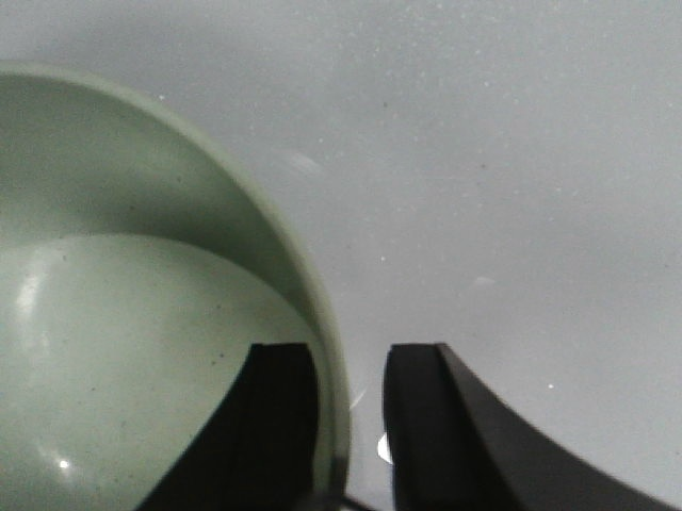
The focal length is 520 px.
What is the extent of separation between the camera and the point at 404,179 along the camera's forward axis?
5.93 inches

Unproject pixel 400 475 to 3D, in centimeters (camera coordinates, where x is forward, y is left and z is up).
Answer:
(8.1, -1.0, -3.6)

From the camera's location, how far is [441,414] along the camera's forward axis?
0.290ft

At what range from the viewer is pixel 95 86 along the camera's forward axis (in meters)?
0.16

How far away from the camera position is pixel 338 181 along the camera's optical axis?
15.3 cm

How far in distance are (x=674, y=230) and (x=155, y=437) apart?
0.16m

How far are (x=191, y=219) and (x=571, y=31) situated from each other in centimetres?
11.5

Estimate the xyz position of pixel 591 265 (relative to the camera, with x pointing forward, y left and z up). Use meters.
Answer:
(0.145, -0.070, -0.006)

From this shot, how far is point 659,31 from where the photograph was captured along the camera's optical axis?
0.453 ft

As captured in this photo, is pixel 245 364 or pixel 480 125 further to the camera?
pixel 480 125

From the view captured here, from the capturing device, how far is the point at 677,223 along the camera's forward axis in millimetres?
141

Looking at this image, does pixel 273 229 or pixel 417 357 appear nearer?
pixel 417 357

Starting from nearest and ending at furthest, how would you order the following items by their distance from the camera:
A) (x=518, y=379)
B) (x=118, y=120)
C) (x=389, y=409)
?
(x=389, y=409) < (x=118, y=120) < (x=518, y=379)

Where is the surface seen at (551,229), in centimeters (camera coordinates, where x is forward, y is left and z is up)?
(14.6, -5.9, 0.4)

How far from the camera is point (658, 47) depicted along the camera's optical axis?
139 millimetres

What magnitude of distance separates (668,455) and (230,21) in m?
0.17

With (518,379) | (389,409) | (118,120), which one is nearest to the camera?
(389,409)

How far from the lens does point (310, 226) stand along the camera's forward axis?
155mm

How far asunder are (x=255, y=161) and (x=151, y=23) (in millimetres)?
51

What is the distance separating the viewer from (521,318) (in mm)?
149

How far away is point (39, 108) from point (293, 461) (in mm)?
98

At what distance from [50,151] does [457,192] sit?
10.7 centimetres

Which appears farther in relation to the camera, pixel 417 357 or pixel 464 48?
pixel 464 48
